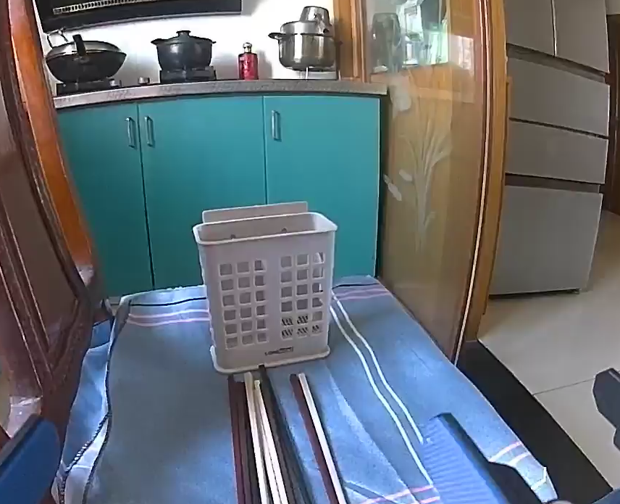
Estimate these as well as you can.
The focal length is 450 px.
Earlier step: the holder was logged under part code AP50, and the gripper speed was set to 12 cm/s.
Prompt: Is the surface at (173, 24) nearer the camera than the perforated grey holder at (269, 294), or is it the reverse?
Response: The perforated grey holder at (269, 294)

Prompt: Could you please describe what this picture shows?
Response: A pale plastic basket with square holes stands on a blue striped cloth with several chopsticks lying in front of it, in a kitchen with teal cabinets and cookware on the counter.

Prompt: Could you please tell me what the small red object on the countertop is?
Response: It is a red bottle standing on the counter near the pots.

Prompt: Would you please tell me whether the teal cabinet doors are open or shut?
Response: They are shut.

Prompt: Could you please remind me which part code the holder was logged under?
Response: The holder was logged under part code AP50.

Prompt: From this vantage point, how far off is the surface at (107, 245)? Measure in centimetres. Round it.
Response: About 146 cm

